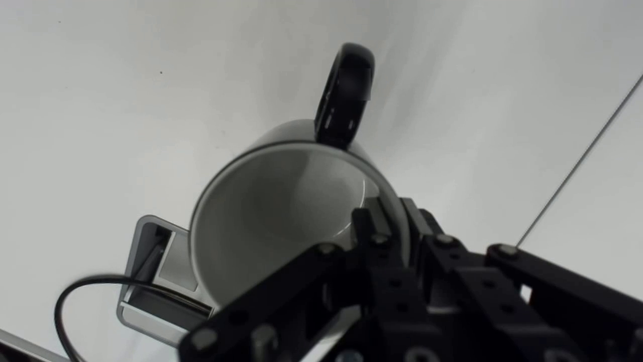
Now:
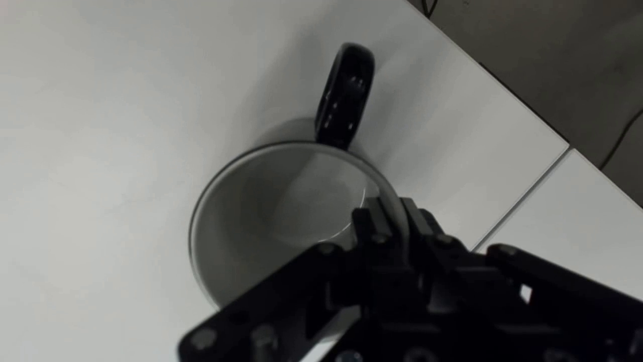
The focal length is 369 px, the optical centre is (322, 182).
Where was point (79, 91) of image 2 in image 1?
out of view
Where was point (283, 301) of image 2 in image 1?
on the gripper
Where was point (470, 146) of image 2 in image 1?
out of view
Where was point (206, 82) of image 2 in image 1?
out of view
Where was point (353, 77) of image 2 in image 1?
moved
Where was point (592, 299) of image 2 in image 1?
on the gripper
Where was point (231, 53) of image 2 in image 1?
out of view
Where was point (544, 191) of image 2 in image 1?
out of view
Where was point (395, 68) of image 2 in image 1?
out of view
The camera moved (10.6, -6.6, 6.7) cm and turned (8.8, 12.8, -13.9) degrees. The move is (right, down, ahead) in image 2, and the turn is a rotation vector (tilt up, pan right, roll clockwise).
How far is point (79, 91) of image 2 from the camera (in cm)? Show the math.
In image 1: out of view, so can't triangulate
Estimated depth ≈ 22.4 cm
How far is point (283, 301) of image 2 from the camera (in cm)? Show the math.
In image 1: it moves with the camera, so can't triangulate
Estimated depth ≈ 9.6 cm
